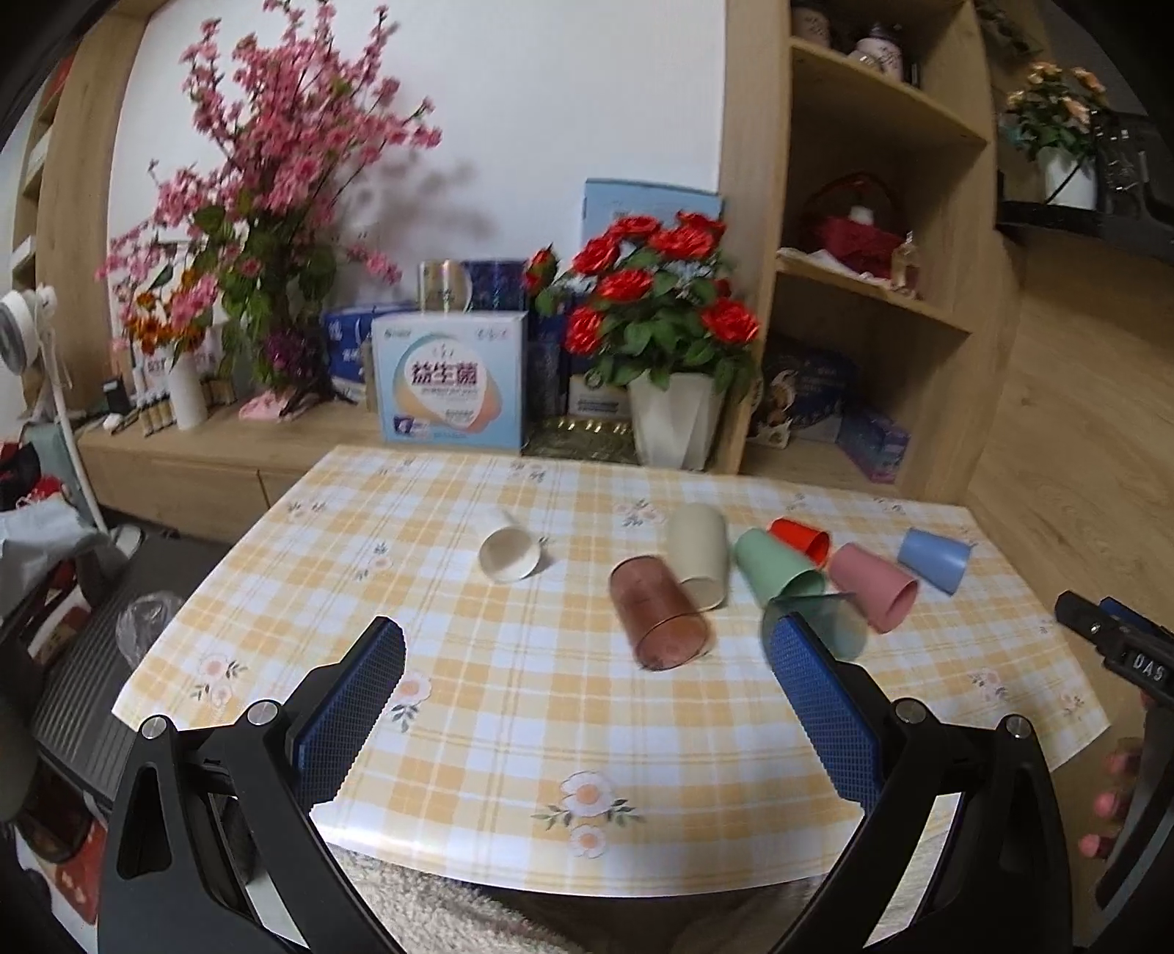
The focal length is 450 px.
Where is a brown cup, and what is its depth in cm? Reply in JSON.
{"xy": [658, 613], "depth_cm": 35.5}
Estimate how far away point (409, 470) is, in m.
0.660
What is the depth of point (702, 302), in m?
0.534
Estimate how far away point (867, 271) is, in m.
0.668
